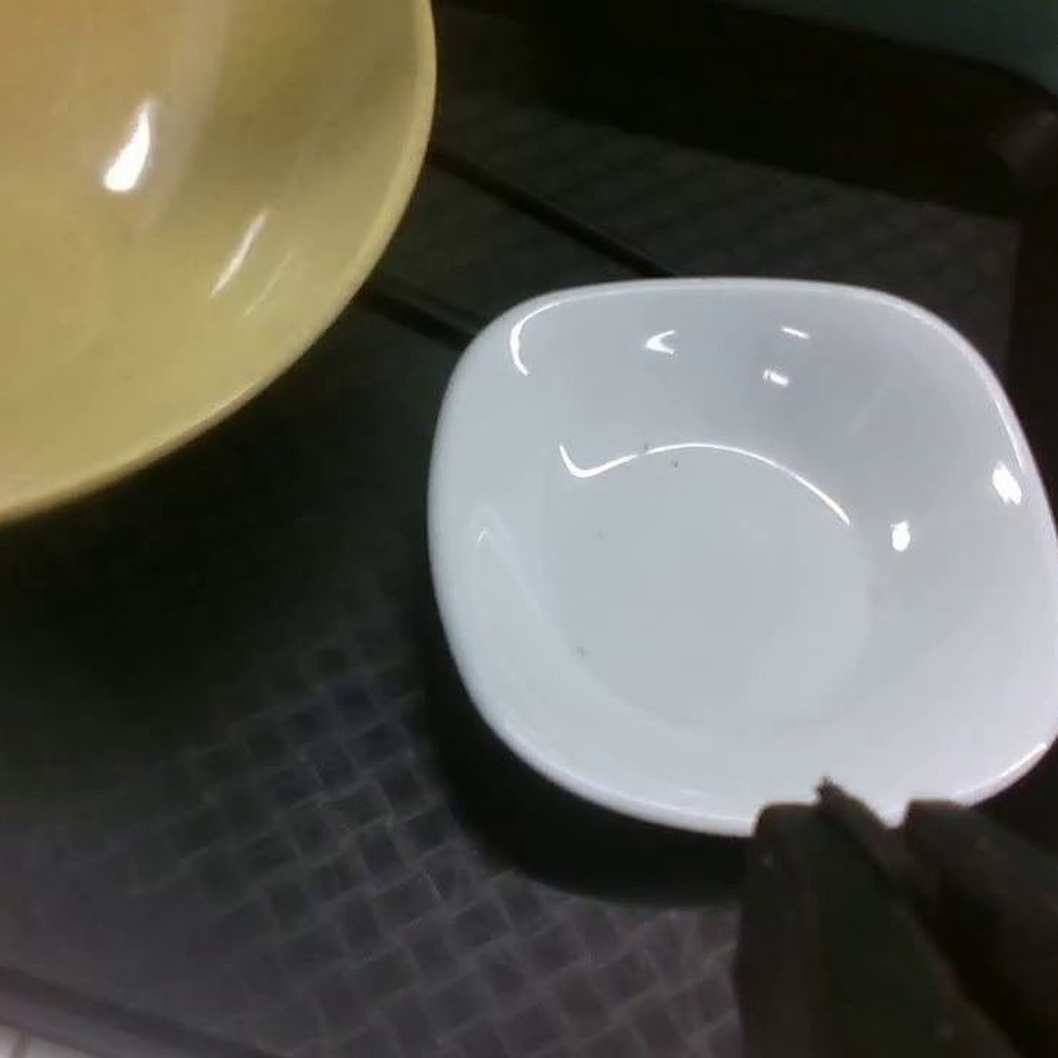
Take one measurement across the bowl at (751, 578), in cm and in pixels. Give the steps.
Actual size ≈ 13.2 cm
Edges: (434, 583), (1053, 523)
Size in the image = √((1053 − 434)² + (583 − 523)²) = 622 px
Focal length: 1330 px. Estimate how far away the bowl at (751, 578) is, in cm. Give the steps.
Depth = focal length × actual size / size in the image = 1330 × 13.2 / 622 = 28.2 cm
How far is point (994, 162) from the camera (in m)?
0.375
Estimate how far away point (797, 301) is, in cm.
30.8
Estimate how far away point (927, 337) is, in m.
0.301
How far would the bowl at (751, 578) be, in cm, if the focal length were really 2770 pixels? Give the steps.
Depth = focal length × actual size / size in the image = 2770 × 13.2 / 622 = 58.8 cm
